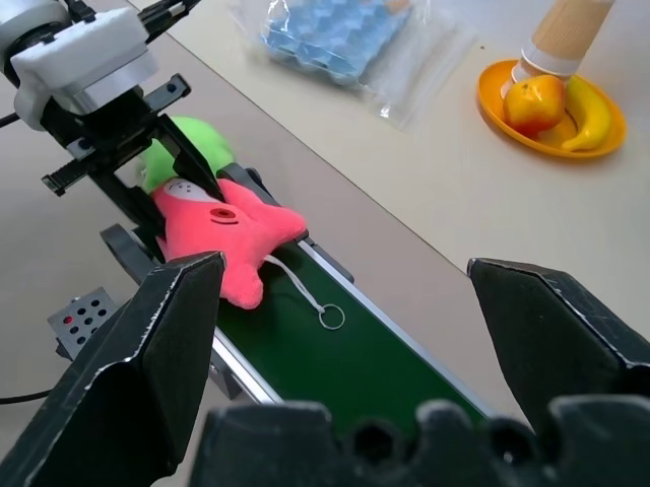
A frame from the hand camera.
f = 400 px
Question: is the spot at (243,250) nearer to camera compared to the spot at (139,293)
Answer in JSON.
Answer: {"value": false}

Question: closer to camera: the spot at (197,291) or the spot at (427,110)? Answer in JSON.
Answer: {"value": "spot at (197,291)"}

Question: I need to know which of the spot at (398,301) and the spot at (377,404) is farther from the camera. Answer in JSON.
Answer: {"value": "spot at (398,301)"}

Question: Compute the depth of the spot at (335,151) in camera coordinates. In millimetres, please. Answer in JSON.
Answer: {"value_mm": 440}

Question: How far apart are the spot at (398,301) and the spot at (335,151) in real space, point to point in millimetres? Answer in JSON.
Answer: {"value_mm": 185}

